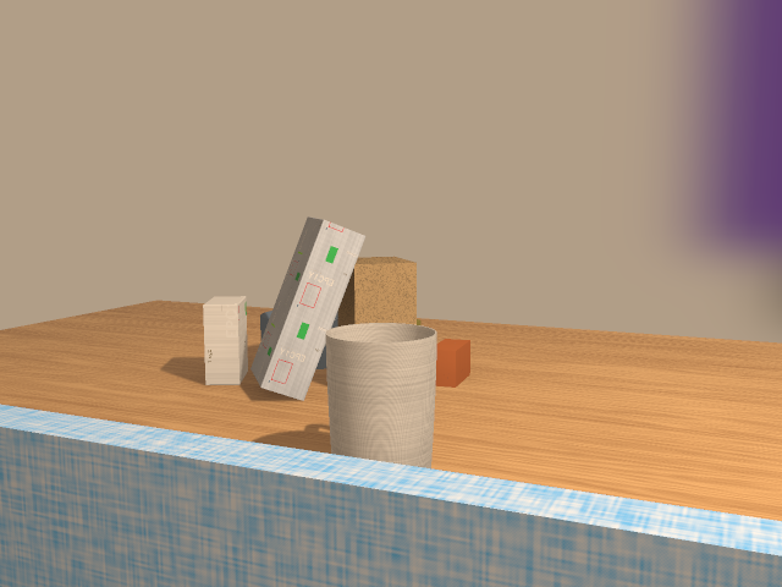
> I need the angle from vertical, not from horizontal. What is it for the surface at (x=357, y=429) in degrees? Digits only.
3
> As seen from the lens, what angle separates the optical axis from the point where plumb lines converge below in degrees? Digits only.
82
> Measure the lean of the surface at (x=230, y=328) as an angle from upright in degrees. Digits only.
0
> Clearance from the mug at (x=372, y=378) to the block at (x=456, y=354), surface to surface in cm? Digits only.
19.0
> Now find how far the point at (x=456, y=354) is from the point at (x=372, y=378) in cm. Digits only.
30.7
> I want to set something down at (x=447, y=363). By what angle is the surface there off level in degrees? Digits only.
90
